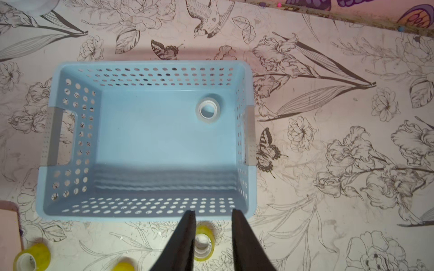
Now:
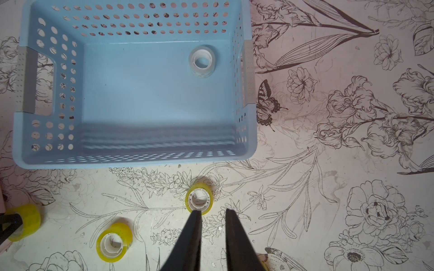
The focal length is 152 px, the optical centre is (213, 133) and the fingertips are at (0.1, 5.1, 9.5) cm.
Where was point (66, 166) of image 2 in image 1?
[81, 218]
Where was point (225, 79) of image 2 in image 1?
[228, 126]
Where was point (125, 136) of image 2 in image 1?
[134, 178]
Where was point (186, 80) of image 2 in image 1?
[192, 127]
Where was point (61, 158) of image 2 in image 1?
[76, 204]
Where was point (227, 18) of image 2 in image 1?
[232, 77]
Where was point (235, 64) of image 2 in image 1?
[238, 118]
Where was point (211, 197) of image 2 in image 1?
[213, 242]
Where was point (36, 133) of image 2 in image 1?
[57, 183]
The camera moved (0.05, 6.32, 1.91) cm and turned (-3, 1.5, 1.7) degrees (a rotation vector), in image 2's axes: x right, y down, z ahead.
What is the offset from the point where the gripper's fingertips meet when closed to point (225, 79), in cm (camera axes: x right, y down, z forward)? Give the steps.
Match in image 1: (228, 126)
Lens distortion: small, but non-square pixels can throw off triangulation
Depth: about 27.8 cm
Right of the camera: about 2.1 cm
Down from the camera: about -9.2 cm
From the fingertips = (right, down, depth) - fingertips = (2.1, -9.2, 27.8) - (0.1, 5.1, 9.5) = (2.0, -14.3, 18.3) cm
Between the fingers? no
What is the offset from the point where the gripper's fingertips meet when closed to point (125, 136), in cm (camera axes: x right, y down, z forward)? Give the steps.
Match in image 1: (134, 178)
Lens distortion: small, but non-square pixels can throw off triangulation
Depth: about 26.8 cm
Right of the camera = (x - centre x) * depth / focal length = (125 - 213) * 26.8 / 152 = -15.5 cm
Down from the camera = (y - centre y) * depth / focal length = (136 - 133) * 26.8 / 152 = 0.5 cm
From the fingertips = (right, down, depth) - fingertips = (-15.5, 0.5, 26.8) - (0.1, 5.1, 9.5) = (-15.6, -4.6, 17.3) cm
Between the fingers? no
